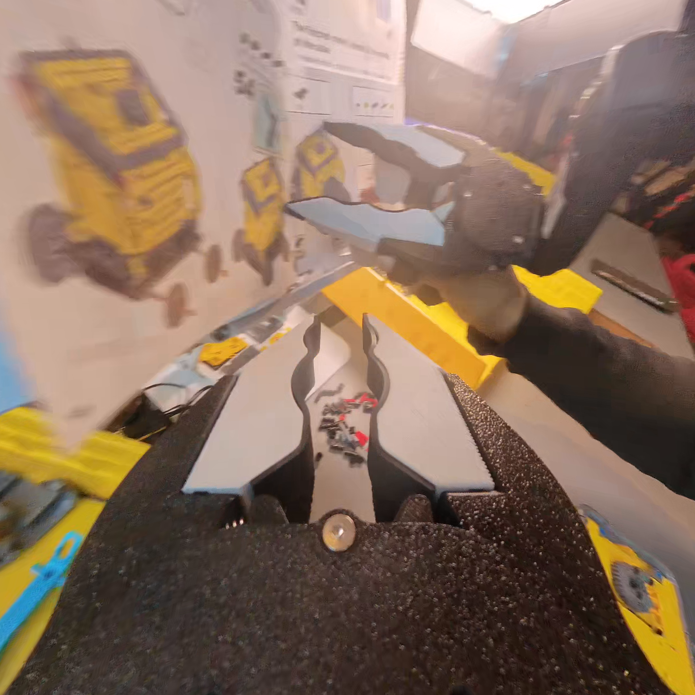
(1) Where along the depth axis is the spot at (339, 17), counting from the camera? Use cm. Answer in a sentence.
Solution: The camera is 19.8 centimeters from the spot at (339, 17).
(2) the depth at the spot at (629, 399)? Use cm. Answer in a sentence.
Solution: I'd say 25.3 centimeters.
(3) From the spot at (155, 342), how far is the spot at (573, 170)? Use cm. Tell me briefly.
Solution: Somewhere around 21.9 centimeters.
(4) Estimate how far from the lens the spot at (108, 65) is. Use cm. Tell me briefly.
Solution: Close to 9.8 centimeters.
